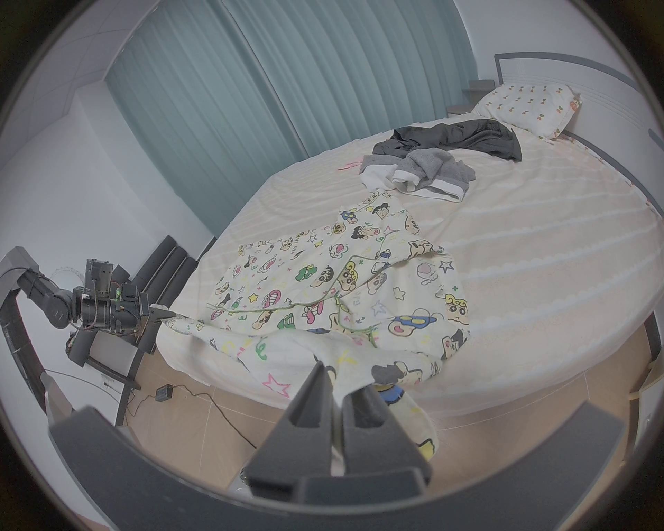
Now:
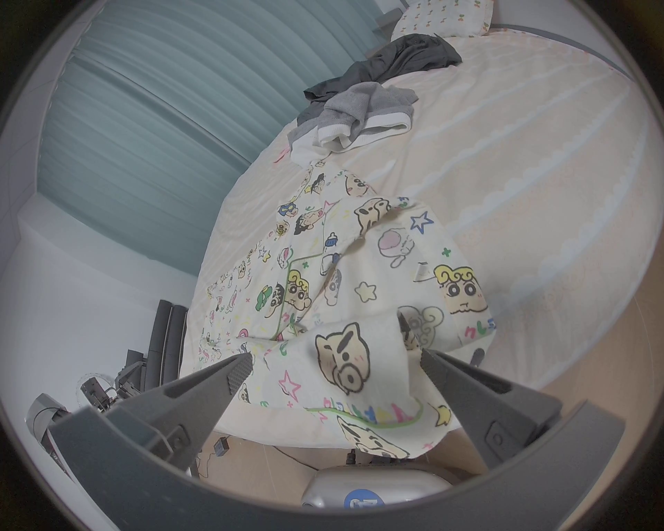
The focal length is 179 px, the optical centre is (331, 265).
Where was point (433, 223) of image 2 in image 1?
[453, 269]
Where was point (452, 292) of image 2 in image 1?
[452, 309]
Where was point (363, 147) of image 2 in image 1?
[422, 198]
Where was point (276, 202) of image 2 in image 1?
[337, 205]
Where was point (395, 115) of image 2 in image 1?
[454, 187]
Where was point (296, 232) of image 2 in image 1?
[353, 236]
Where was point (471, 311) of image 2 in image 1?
[460, 322]
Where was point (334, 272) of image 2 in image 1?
[380, 274]
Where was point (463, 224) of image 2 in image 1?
[470, 276]
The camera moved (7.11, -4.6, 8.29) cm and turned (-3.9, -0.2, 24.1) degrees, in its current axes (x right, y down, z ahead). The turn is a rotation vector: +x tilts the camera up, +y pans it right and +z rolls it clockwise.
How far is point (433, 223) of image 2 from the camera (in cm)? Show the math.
Same point in image 1: (453, 269)
Lens distortion: too large to triangulate
Estimated depth ≈ 15.3 cm
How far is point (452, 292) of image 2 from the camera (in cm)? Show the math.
Same point in image 1: (452, 309)
Lens distortion: too large to triangulate
Estimated depth ≈ 12.1 cm
